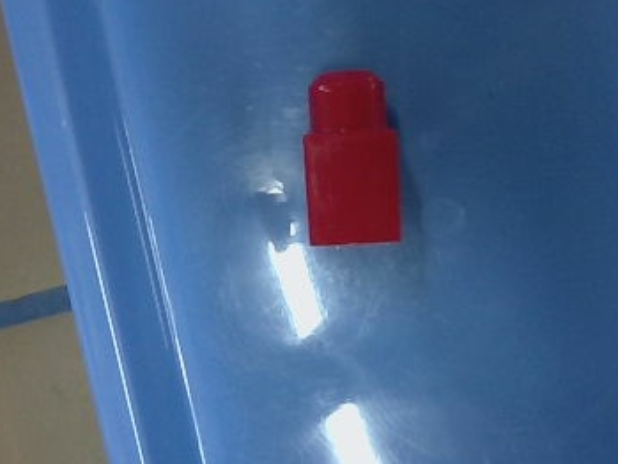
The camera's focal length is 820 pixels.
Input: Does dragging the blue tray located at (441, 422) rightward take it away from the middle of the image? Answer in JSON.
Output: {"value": "yes"}
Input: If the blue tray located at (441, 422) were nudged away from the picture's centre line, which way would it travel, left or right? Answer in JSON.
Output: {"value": "right"}
